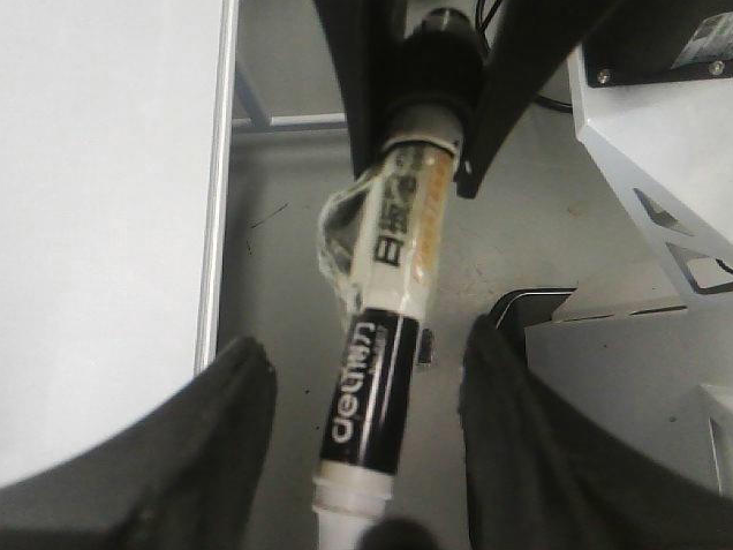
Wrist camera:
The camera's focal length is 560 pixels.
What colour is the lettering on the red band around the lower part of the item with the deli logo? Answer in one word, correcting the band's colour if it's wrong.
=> Black
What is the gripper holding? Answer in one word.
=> Marker
Find the depth of the pen located at column 385, row 345. Roughly is fine.
=> Estimated at 0.11 meters.
please estimate depth for pixel column 279, row 45
Roughly is fine.
=> I'd estimate 1.26 meters.
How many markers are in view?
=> Just one
Need to know if pixel column 20, row 402 is further from the camera than pixel column 694, row 205.
=> no
